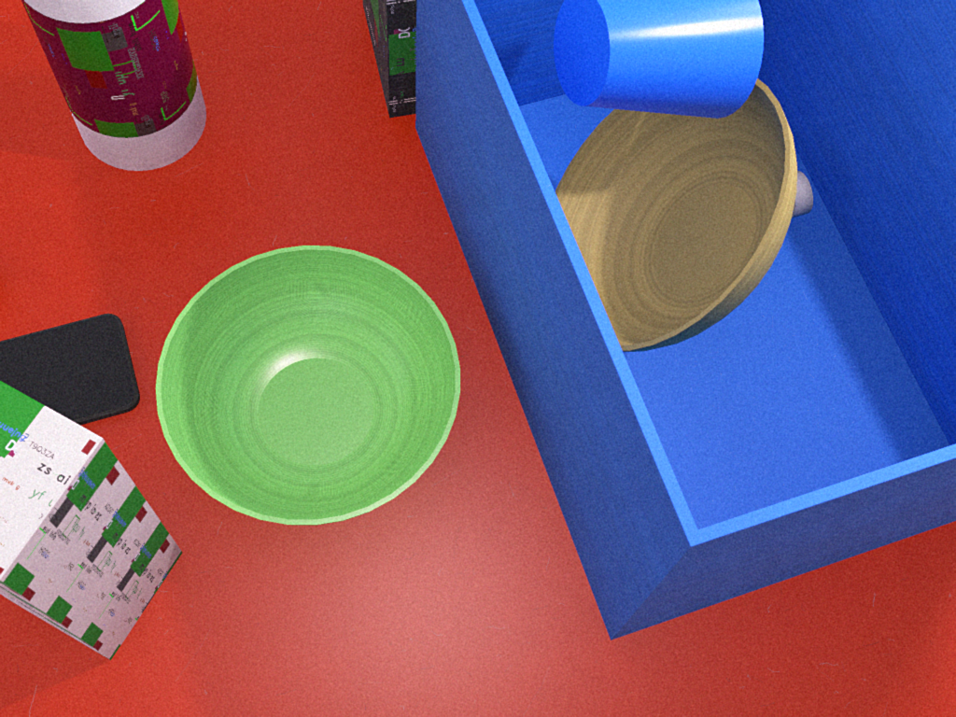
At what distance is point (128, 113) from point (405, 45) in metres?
0.183

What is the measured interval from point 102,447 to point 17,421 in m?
0.039

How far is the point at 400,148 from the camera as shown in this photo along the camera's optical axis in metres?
0.838

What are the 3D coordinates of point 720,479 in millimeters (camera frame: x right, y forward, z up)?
(153, 749, -76)

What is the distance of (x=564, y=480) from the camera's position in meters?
0.706

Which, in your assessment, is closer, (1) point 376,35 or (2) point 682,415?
(2) point 682,415

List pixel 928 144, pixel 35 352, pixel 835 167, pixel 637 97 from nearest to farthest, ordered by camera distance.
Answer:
pixel 637 97 < pixel 928 144 < pixel 35 352 < pixel 835 167

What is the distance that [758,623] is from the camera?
2.353 feet

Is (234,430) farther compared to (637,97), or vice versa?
(234,430)

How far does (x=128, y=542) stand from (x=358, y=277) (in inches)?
8.80

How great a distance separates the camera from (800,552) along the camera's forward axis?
63.9cm

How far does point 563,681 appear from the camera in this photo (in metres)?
0.697

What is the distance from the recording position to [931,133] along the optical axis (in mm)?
691

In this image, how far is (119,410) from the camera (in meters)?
0.742

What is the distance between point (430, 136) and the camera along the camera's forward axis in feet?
2.629

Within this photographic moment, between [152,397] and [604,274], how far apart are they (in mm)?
295

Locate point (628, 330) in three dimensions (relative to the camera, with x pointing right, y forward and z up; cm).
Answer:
(8.8, 69.5, 1.6)
